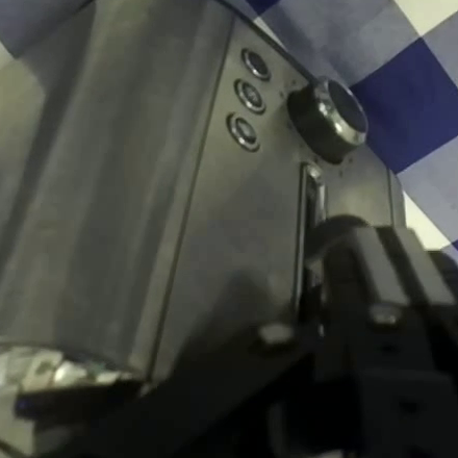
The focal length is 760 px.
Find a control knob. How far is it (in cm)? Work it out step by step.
Pixel: (339, 118)
Endpoints: (307, 85), (351, 152)
Span in pixels = √((351 − 307)² + (152 − 85)²) = 80 px
Real span ≈ 2.5 cm
Distance = focal length × real span / span in pixels = 760 × 2.5 / 80 = 23.8 cm
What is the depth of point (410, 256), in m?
0.155
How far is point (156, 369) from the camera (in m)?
0.139
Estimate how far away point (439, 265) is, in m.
0.156
